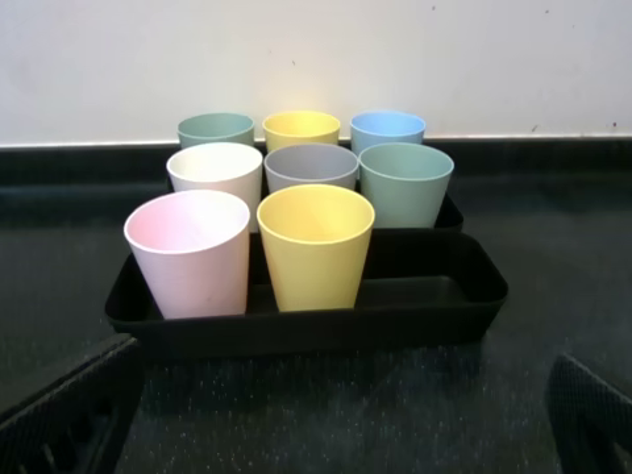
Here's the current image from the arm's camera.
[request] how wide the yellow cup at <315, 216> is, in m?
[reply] 0.064 m
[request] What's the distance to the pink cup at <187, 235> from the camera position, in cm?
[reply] 30.1 cm
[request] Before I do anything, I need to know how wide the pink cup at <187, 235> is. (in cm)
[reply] 6.7 cm
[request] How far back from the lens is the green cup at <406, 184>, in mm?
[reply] 335 mm
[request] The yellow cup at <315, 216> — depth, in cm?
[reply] 31.2 cm
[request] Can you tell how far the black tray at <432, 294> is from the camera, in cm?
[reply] 34.6 cm
